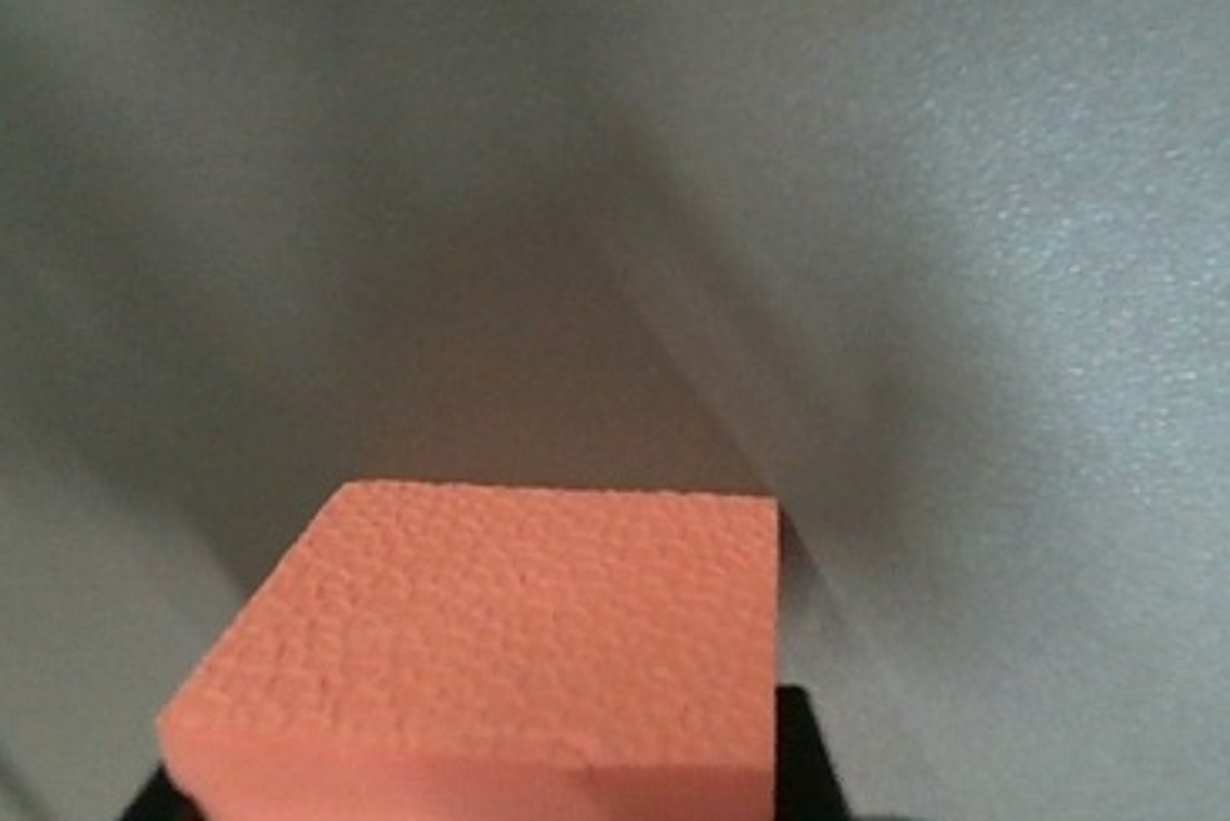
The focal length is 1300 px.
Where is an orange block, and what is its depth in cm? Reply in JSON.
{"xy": [470, 752], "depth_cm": 12.1}
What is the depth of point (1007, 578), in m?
0.166
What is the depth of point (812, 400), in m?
0.165
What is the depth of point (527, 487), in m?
0.174
